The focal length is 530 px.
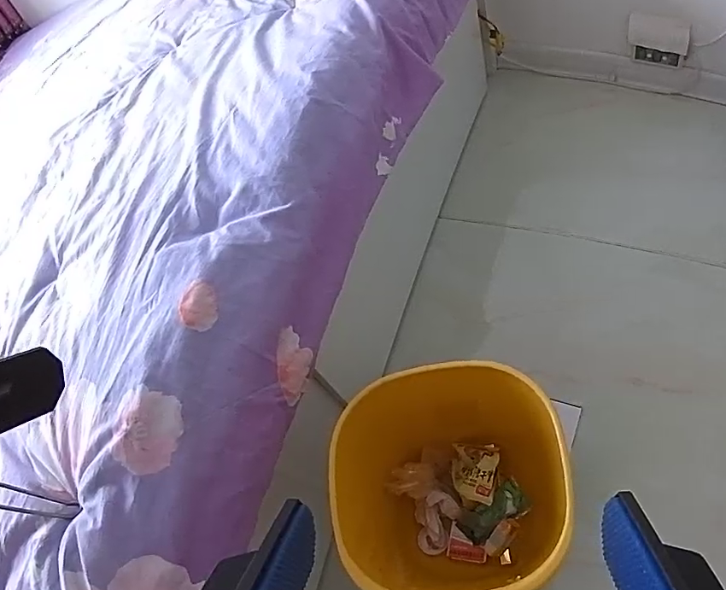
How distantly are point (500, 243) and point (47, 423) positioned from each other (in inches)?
32.20

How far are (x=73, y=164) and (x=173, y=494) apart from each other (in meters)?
0.624

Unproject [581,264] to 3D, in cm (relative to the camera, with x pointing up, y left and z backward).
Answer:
(6.4, -39.8, -91.1)

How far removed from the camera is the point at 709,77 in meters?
0.994

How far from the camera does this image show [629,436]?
0.729m

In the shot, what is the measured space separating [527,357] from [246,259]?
54.5cm

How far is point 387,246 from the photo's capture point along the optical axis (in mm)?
855

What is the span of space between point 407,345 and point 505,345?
0.172 meters

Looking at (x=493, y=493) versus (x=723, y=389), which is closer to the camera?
(x=493, y=493)

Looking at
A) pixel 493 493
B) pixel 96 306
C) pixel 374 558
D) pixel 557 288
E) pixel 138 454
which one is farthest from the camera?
pixel 557 288

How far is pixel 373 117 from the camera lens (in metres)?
0.610

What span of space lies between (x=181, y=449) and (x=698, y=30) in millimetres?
1271

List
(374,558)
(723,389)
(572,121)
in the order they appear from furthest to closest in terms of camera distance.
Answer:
(572,121)
(723,389)
(374,558)

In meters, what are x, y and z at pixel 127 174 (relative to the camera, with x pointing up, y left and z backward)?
(0.168, 0.321, -0.650)

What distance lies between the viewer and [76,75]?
1031 millimetres

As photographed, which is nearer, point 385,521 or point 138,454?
point 138,454

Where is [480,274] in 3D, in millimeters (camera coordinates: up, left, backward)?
(40, -216, -961)

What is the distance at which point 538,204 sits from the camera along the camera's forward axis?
3.310 feet

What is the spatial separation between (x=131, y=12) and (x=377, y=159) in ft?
3.219

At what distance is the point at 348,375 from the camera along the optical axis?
2.581 feet

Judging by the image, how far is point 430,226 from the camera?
1.022m

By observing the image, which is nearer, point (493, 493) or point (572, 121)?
point (493, 493)

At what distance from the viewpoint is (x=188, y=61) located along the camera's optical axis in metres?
0.791
